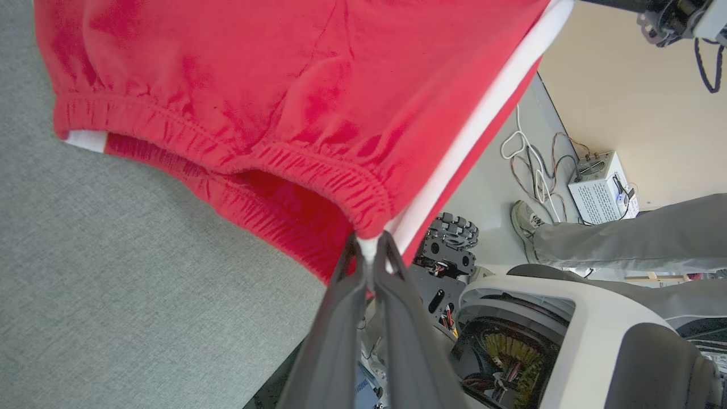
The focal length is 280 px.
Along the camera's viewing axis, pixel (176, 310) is 17.8 cm out.
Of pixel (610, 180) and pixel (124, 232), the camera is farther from pixel (610, 180).
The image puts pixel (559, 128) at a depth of 55.7 cm.
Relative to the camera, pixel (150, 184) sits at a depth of 17.2 cm.
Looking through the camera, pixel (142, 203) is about 17.0 cm away.
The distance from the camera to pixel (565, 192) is 55.6 cm.
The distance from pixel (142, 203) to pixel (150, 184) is 1.3 cm.
